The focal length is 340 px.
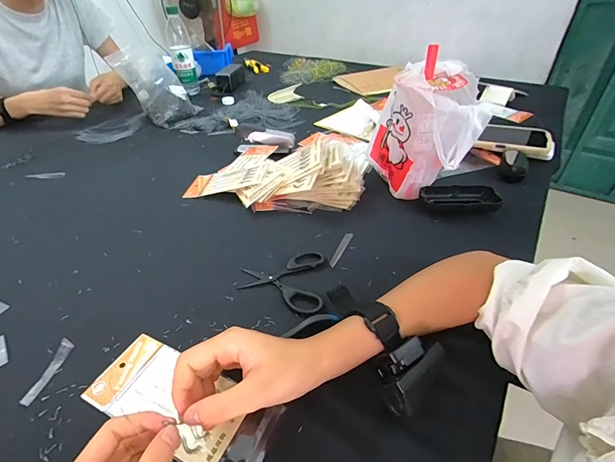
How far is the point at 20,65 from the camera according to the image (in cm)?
85.7

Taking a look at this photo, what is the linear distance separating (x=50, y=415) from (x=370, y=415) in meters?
0.28

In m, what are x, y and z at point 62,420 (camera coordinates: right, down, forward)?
(-0.212, 0.163, 0.286)

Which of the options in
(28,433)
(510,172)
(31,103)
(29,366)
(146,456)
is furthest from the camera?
(31,103)

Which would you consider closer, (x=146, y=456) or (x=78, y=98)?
(x=146, y=456)

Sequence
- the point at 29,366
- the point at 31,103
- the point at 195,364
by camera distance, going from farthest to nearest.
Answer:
the point at 31,103 → the point at 29,366 → the point at 195,364

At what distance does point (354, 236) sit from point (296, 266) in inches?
3.86

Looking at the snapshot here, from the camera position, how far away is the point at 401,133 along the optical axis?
1.578ft

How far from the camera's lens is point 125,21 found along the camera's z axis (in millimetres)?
1681

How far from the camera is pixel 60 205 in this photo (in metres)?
0.53

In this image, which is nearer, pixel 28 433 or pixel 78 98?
pixel 28 433

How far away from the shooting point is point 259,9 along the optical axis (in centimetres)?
216.0

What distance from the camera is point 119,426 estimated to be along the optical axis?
0.752ft

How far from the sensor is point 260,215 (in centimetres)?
51.8

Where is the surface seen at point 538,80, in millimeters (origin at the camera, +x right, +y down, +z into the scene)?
(1265, -826, 1880)

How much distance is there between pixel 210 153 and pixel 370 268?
0.43 m

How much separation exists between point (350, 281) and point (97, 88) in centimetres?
86.9

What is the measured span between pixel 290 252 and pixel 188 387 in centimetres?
22.6

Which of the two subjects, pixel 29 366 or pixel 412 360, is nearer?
pixel 412 360

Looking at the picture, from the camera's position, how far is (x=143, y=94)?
836 mm

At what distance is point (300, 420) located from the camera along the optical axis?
0.28m

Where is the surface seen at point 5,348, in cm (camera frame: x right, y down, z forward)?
(-31.0, 12.1, 33.6)
